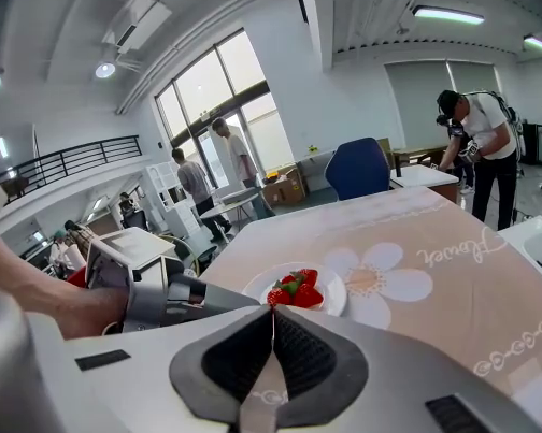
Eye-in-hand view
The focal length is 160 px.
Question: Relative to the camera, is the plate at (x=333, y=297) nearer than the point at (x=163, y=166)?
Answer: yes

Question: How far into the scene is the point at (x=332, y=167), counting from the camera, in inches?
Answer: about 43.8 inches

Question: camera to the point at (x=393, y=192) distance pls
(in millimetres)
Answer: about 422 millimetres

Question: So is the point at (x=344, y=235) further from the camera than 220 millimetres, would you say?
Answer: yes

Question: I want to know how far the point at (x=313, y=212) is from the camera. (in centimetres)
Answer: about 50.8 centimetres

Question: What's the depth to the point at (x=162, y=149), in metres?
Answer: about 4.384 metres

